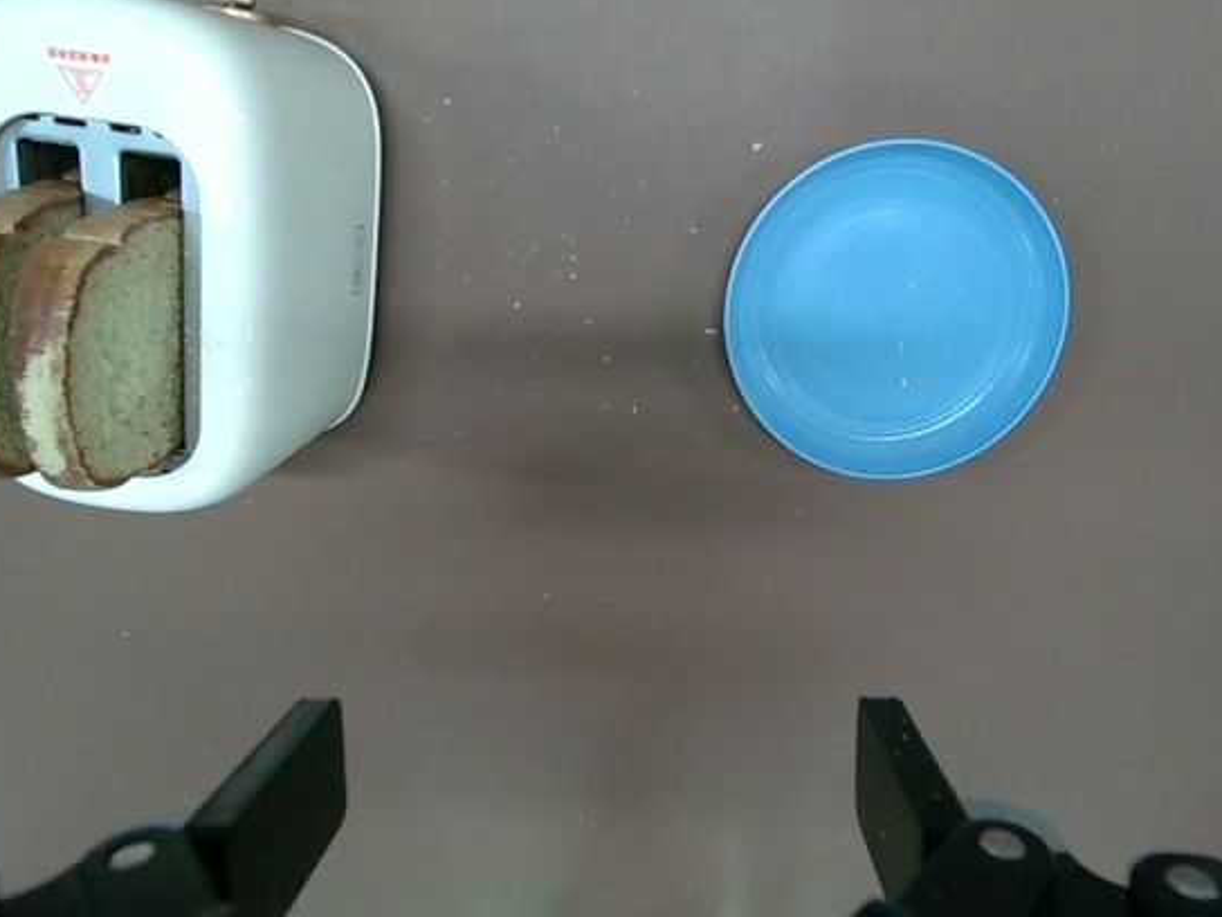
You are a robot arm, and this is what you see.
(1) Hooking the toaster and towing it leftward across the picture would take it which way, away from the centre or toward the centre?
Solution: Away from the centre.
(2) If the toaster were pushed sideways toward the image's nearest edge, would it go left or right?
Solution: Left.
